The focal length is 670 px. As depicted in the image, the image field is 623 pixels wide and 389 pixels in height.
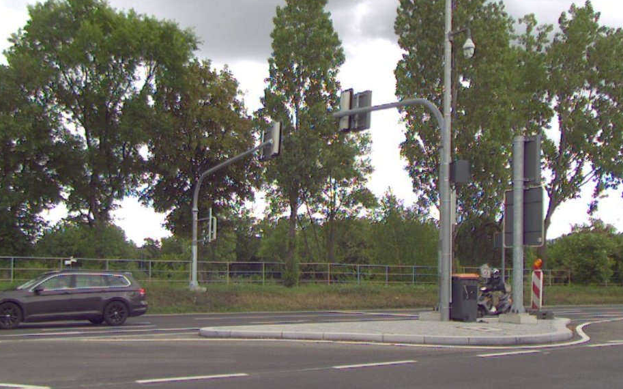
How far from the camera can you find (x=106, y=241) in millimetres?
34085

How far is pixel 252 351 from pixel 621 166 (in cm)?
4465

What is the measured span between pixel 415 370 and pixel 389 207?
1661 inches

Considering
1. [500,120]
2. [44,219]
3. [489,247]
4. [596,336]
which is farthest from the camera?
[489,247]

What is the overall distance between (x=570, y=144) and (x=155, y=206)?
31366 millimetres

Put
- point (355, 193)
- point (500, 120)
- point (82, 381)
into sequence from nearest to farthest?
1. point (82, 381)
2. point (500, 120)
3. point (355, 193)

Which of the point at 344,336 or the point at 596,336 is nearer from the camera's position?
the point at 344,336

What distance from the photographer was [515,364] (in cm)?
1002

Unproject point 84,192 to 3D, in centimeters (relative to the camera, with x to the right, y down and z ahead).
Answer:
(-1188, -14, 3444)

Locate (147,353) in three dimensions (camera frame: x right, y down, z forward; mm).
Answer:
(-2589, 2393, 10209)

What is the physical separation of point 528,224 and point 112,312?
1069 cm

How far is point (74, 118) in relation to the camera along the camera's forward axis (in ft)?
113

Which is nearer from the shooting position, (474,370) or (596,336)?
(474,370)

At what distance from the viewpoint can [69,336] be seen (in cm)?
1288

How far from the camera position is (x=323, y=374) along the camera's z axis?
8807 mm

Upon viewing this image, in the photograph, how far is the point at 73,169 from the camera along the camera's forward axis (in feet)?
117

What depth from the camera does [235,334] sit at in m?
12.9

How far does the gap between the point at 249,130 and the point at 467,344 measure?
25292mm

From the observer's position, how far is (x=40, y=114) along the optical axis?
94.9ft

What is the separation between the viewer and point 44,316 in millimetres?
16440

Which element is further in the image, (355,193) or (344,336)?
(355,193)

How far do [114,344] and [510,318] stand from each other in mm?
9081

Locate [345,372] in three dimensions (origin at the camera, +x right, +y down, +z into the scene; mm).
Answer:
(446, 2296, 8914)
